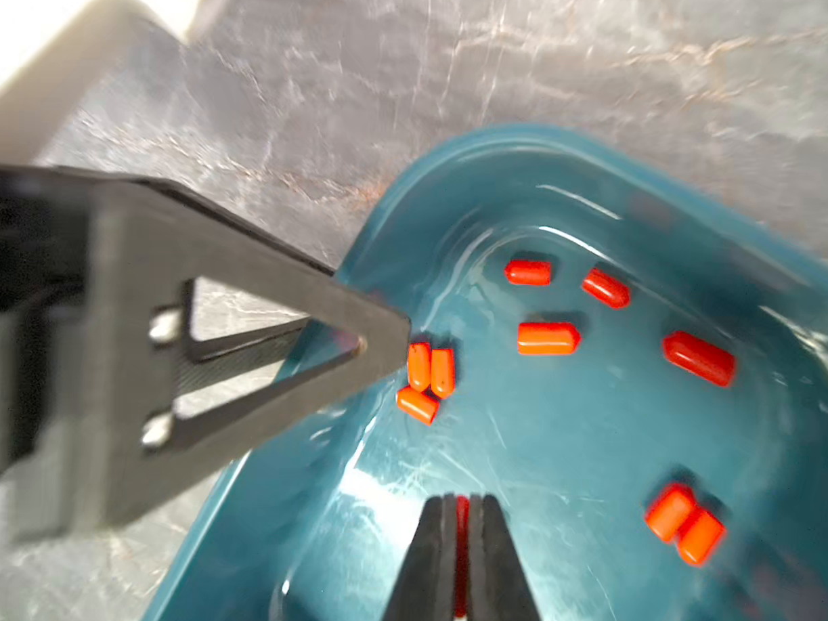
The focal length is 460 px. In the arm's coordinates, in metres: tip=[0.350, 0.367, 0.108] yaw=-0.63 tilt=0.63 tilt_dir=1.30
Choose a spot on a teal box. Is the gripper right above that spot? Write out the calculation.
Teal box: at (576, 435)
Going straight down, the gripper lands at: (512, 433)
Error right in the picture ≈ 0.025 m
Error up in the picture ≈ 0.001 m
Picture right, in the arm's axes = (cos(yaw), sin(yaw)) = (cos(-0.63), sin(-0.63)) = (0.808, -0.589)
Picture up, in the arm's axes = (-sin(yaw), cos(yaw)) = (0.589, 0.808)
Move = error right * picture right + error up * picture up = 0.025 * (0.808, -0.589) + 0.001 * (0.589, 0.808) = (0.021, -0.014) m
New position = tip + move = (0.350, 0.367) + (0.021, -0.014) = (0.371, 0.353) m
Distance to move = sqrt(0.021^2 + (-0.014)^2) = 0.025 m
Lined up (within 0.02 m)? 0.025 >= 0.02, so no
